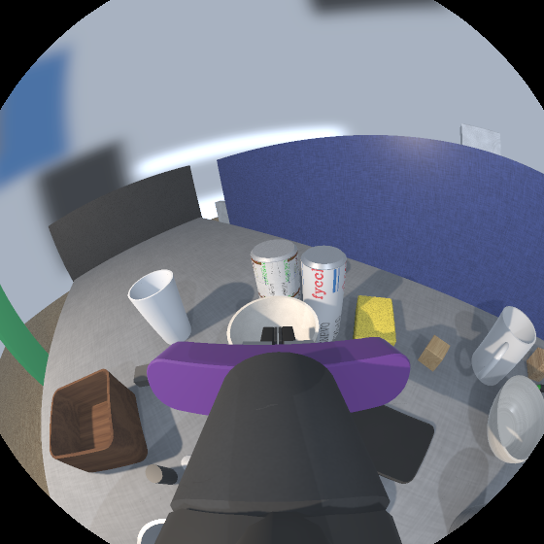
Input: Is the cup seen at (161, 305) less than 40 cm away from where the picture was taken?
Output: yes
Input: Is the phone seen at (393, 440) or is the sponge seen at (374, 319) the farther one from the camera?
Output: the sponge
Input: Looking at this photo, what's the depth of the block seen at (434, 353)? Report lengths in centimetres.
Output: approximately 17.7 cm
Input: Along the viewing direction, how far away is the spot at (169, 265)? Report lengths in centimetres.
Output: approximately 56.6 cm
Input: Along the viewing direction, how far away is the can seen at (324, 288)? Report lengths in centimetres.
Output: approximately 21.0 cm
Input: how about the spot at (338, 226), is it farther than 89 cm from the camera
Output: no
